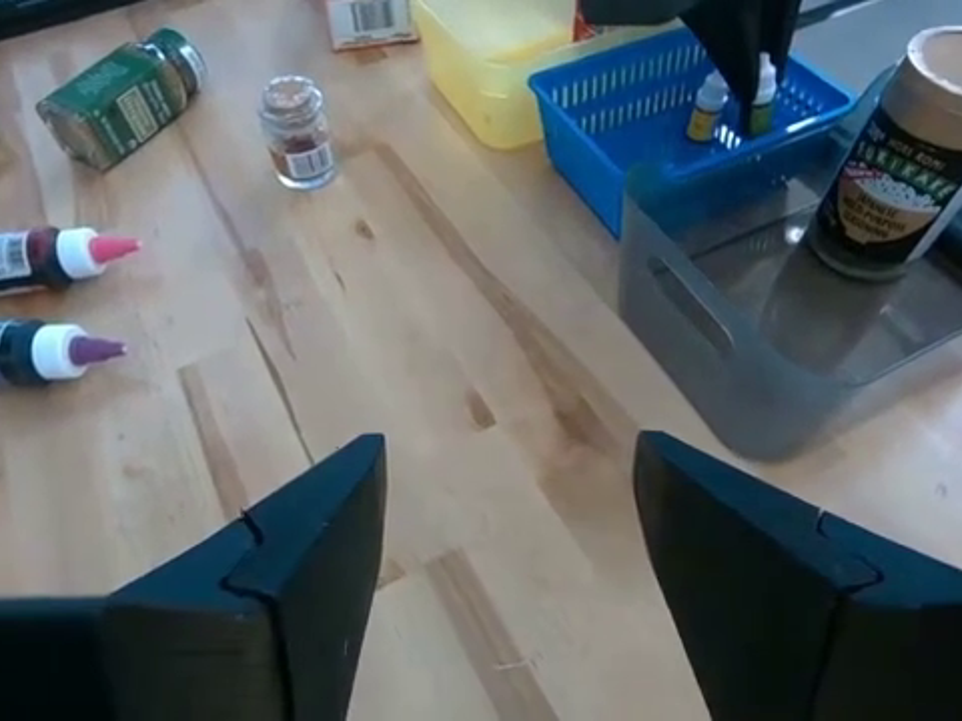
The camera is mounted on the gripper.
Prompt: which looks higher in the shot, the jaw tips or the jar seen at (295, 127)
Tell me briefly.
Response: The jar seen at (295, 127) is higher in the shot.

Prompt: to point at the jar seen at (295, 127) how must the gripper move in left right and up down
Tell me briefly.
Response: 11.0 centimeters to the left and 4.8 centimeters up.

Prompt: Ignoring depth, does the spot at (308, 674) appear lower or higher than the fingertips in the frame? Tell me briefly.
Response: The spot at (308, 674) is lower in the frame.

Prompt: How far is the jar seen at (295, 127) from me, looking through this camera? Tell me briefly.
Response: I'd say 38.4 centimeters.

